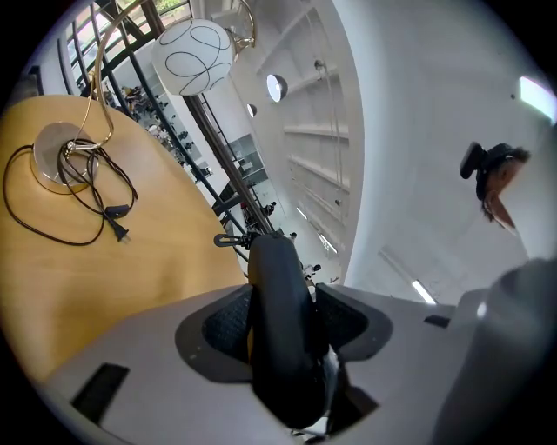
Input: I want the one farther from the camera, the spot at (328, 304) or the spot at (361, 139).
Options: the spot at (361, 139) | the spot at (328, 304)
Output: the spot at (361, 139)
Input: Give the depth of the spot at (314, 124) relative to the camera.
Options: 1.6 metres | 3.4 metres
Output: 3.4 metres
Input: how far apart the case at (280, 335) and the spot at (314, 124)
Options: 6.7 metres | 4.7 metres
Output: 4.7 metres
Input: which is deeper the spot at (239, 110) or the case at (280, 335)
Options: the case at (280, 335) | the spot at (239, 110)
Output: the spot at (239, 110)
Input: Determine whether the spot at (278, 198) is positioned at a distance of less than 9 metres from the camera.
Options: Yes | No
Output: Yes
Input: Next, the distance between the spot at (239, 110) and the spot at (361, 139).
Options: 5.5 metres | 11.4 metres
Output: 5.5 metres
